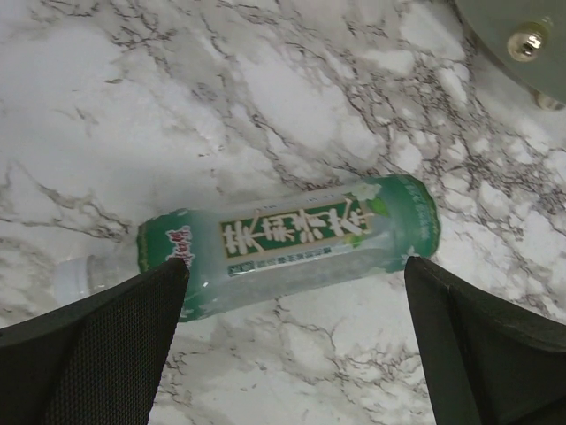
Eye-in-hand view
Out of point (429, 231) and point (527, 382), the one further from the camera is point (429, 231).
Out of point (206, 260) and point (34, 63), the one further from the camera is point (34, 63).
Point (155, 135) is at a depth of 9.8 inches.
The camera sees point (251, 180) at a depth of 10.5 inches.
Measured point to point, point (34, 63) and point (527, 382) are 10.9 inches apart.
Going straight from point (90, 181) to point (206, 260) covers 3.9 inches.
